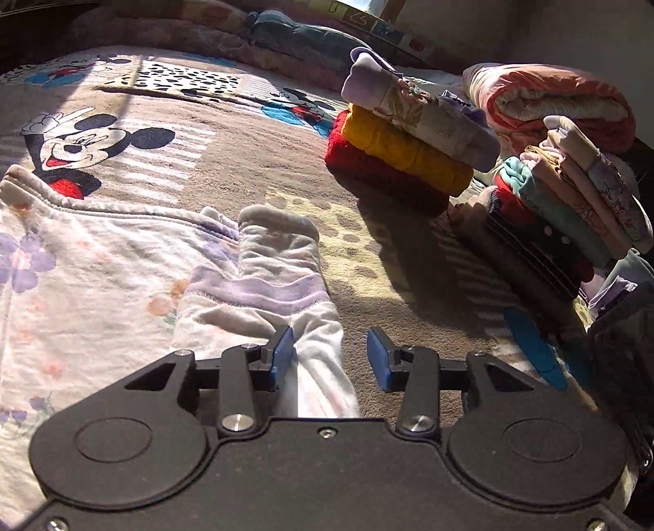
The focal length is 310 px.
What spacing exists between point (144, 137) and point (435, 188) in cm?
37.5

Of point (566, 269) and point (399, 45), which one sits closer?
point (566, 269)

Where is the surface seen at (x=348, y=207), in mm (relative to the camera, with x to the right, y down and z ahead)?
(22, -63, 340)

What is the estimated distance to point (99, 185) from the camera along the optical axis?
203 millimetres

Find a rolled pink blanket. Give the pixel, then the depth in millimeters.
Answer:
[552, 106], 615 millimeters

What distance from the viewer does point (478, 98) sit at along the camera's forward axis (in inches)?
30.02

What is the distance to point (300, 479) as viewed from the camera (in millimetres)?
46

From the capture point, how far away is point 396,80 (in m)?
0.298

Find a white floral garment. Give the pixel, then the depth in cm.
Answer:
(82,266), 13.3 cm

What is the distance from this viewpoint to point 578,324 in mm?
404

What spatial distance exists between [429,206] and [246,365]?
0.383 metres

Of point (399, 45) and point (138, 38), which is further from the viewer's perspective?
point (399, 45)

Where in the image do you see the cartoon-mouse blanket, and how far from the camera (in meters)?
(254, 163), 0.328 meters

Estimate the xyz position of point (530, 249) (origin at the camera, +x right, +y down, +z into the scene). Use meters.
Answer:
(0.284, -0.020, 0.362)

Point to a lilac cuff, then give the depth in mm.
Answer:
(262, 286), 164 mm

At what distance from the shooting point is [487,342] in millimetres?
261

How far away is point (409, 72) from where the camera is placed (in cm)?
126.1

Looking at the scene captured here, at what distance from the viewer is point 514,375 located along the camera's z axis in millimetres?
74

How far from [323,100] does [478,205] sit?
56.4 centimetres

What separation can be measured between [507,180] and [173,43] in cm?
110.4

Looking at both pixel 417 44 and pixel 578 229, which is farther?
pixel 417 44
